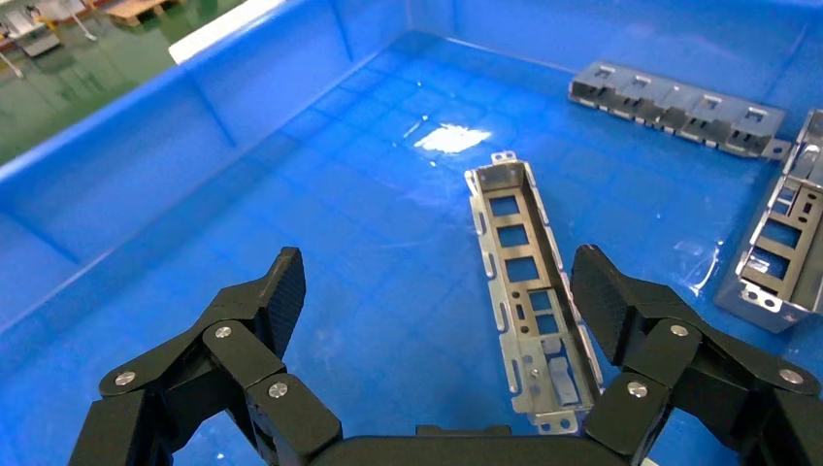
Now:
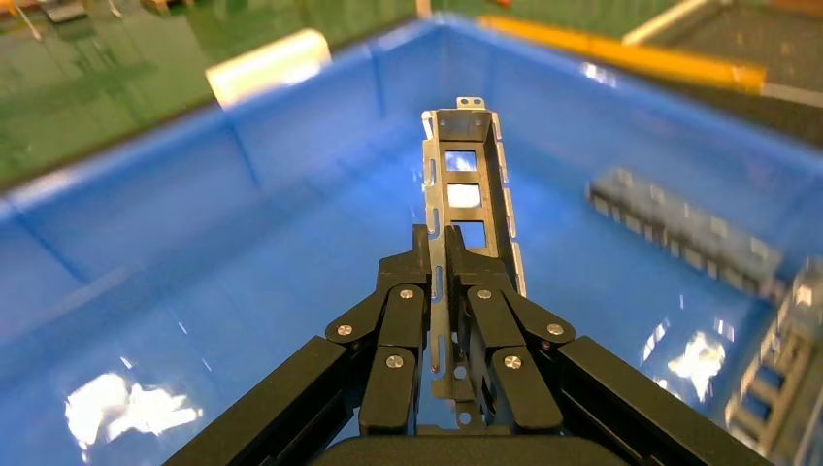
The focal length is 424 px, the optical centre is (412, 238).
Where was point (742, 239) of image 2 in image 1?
[738, 105]
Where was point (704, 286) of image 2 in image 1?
[702, 159]
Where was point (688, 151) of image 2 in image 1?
[668, 22]
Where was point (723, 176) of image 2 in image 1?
[709, 40]
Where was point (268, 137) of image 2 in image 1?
[233, 91]
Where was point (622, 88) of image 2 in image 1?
out of view
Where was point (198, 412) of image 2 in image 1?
hidden
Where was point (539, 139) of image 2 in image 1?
[513, 51]
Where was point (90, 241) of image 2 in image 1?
[72, 217]
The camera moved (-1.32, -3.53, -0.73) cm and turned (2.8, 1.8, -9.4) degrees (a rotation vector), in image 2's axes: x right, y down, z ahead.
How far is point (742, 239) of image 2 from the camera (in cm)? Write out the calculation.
In image 1: (738, 105)
Lens distortion: small
With the camera's turn undone = (738, 105) rotated by (-2.8, -1.8, 9.4) degrees = (729, 182)
Parallax in y = 182 - 239 = -57 px
Pixels from centre = 182 - 238 = -56 px
Depth = (focal length × move down - pixels from centre × move ahead) / parallax = (424 × (-3.53) - (-56) × (-0.73)) / (-57) = (-1496.72 - 40.88) / (-57) = -1537.6 / (-57) = 27.0 cm
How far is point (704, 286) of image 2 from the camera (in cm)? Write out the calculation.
In image 1: (702, 159)
Lens distortion: small
With the camera's turn undone = (702, 159) rotated by (-2.8, -1.8, 9.4) degrees = (689, 228)
Parallax in y = 228 - 286 = -58 px
Pixels from centre = 228 - 238 = -10 px
Depth = (focal length × move down - pixels from centre × move ahead) / parallax = (424 × (-3.53) - (-10) × (-0.73)) / (-58) = (-1496.72 - 7.3) / (-58) = -1504.02 / (-58) = 25.9 cm
